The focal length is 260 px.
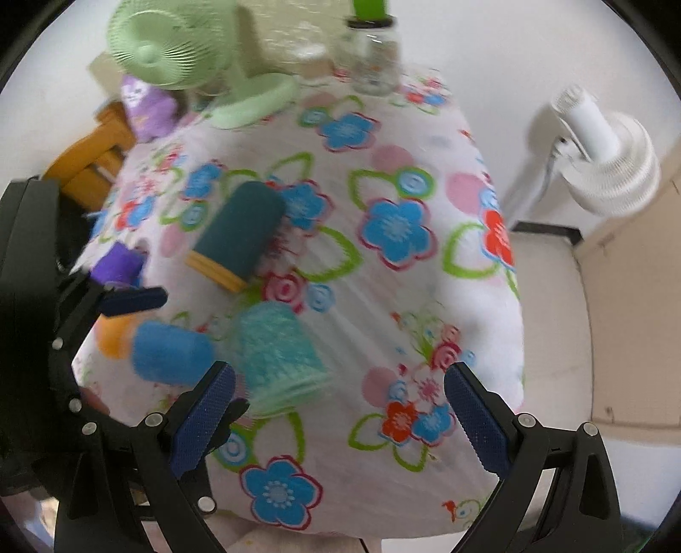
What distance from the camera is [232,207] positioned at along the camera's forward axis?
0.779ft

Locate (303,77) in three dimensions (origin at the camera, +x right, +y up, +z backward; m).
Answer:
(-0.066, 0.399, -0.365)

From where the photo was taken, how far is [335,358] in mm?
232

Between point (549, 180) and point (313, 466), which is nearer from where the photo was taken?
point (313, 466)

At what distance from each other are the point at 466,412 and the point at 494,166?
804 millimetres

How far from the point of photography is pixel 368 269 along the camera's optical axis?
25.3 cm

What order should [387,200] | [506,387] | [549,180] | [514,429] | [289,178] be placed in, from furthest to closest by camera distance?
[549,180]
[289,178]
[387,200]
[506,387]
[514,429]

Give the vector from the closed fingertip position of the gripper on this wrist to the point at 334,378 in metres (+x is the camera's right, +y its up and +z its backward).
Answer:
(-0.005, -0.043, -0.098)

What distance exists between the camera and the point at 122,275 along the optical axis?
0.869 feet

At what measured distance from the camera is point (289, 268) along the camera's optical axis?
10.43 inches

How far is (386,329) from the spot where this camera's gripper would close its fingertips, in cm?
11.3

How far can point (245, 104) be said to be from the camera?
0.352 metres

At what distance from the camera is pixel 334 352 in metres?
0.234

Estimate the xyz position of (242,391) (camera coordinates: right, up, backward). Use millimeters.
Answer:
(-95, -100, -235)

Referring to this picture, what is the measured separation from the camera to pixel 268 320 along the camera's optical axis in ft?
0.654

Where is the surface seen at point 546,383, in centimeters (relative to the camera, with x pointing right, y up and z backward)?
(88.4, -39.4, -80.3)

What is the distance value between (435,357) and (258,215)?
0.698ft

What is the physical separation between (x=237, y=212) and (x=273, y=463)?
24.9cm

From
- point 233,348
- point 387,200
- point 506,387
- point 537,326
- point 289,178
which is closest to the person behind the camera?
point 506,387

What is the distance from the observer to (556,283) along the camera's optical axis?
0.904 m

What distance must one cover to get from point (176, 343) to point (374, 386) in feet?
0.604

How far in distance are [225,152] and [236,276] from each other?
0.247 m

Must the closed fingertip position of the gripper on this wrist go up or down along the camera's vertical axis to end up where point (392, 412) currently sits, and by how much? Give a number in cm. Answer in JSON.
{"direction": "down", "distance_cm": 7.2}

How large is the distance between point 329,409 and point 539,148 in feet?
2.737

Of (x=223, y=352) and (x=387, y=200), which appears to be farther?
(x=387, y=200)

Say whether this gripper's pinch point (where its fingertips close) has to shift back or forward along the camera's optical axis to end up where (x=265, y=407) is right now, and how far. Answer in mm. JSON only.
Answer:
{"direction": "forward", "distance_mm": 44}

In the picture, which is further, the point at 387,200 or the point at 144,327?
the point at 387,200
